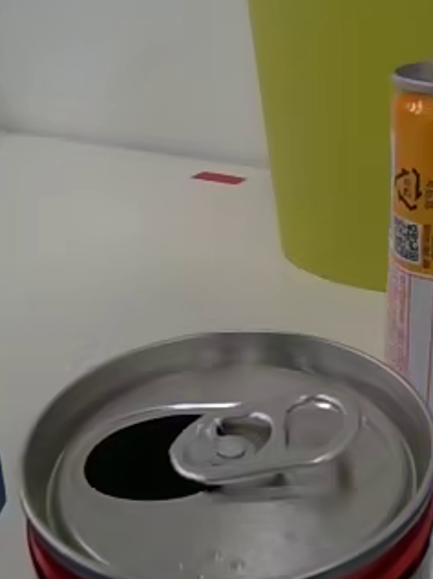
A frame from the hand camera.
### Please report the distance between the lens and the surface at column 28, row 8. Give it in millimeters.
659 millimeters.

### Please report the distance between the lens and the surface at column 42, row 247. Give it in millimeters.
446 millimeters.

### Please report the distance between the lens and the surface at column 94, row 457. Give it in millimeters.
94 millimeters.

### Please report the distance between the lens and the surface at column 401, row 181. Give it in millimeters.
168 millimeters.

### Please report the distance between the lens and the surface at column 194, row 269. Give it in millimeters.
402 millimeters.

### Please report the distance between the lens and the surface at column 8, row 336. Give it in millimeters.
345 millimeters.

